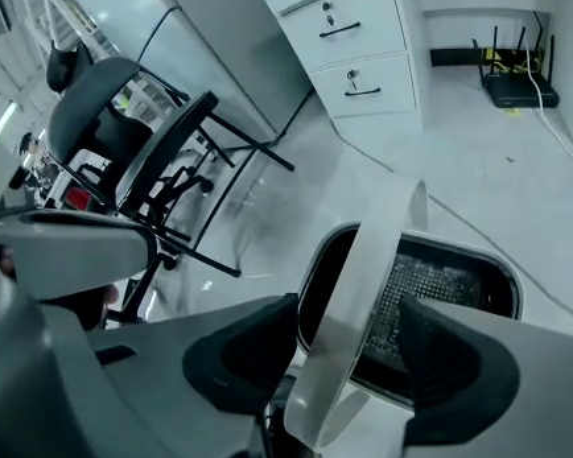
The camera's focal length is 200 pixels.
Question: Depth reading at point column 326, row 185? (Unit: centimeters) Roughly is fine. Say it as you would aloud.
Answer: Sixty-three centimetres.

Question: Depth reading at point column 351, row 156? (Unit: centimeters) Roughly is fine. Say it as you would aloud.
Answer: Sixty-two centimetres.

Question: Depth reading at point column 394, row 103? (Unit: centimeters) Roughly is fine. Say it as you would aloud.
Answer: Forty-four centimetres.

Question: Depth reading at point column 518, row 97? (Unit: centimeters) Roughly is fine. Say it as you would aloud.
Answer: Twenty-six centimetres.

